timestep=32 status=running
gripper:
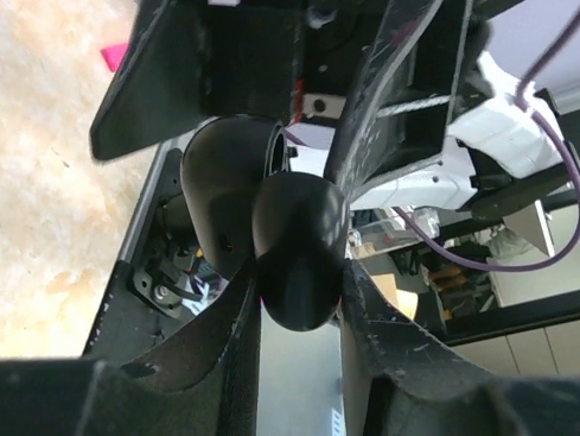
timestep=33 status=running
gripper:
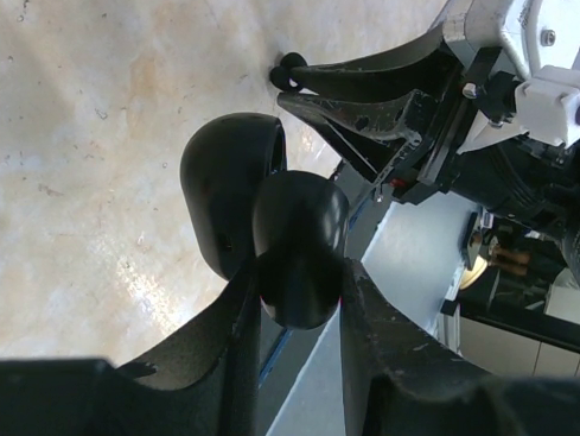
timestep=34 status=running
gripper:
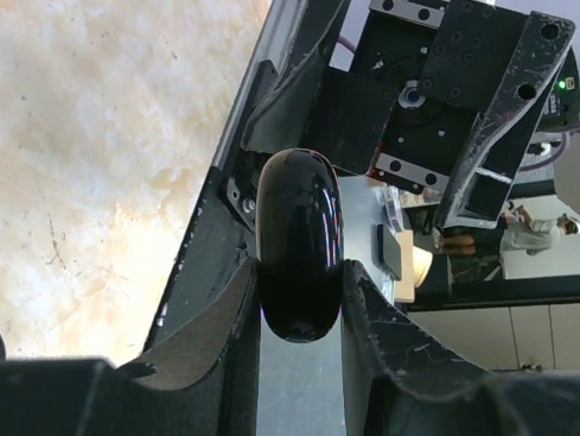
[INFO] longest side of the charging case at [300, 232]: 5 cm
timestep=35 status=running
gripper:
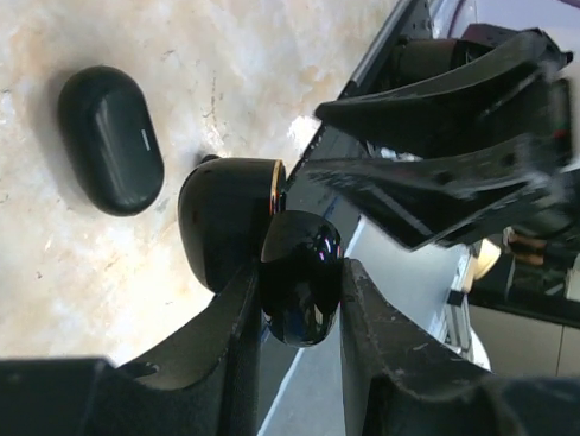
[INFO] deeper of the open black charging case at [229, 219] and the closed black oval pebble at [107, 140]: the closed black oval pebble
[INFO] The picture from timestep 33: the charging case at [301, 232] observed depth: 12 cm
